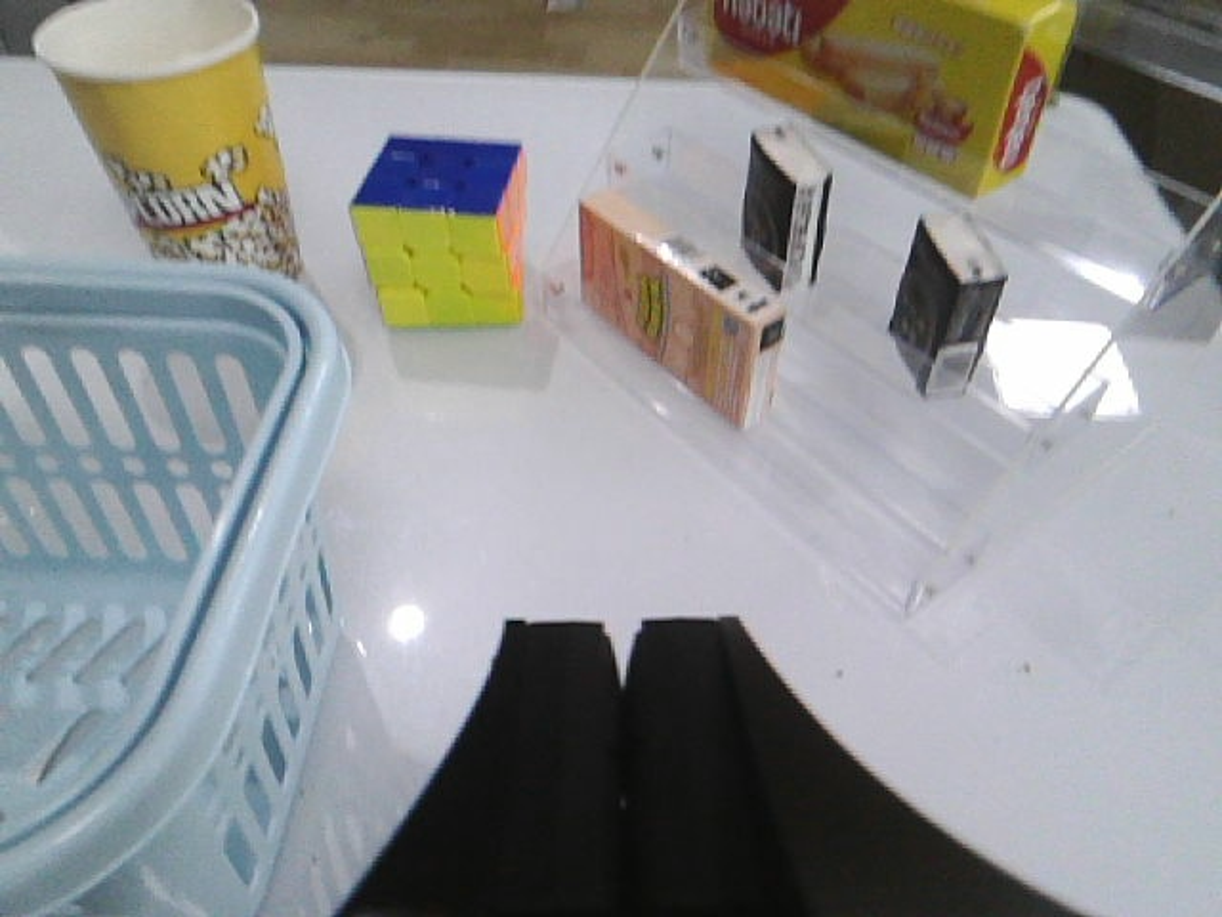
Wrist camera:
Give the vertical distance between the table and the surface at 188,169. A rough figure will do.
112 millimetres
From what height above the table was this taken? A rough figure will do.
393 millimetres
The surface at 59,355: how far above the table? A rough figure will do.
152 millimetres
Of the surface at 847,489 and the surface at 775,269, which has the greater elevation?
the surface at 775,269
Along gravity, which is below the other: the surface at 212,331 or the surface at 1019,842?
the surface at 1019,842
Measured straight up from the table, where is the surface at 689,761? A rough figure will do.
308 millimetres
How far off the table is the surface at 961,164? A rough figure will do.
162 millimetres
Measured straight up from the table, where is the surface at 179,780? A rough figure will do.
173 millimetres
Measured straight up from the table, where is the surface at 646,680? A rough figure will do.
301 millimetres
